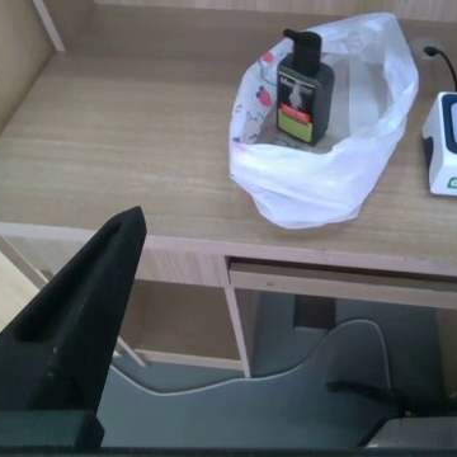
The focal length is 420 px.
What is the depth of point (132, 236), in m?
0.117
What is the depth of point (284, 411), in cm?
101.9
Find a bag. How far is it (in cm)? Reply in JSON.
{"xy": [310, 184], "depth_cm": 41.1}
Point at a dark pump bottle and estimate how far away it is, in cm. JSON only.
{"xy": [305, 74], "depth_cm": 46.0}
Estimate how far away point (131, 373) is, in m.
1.072
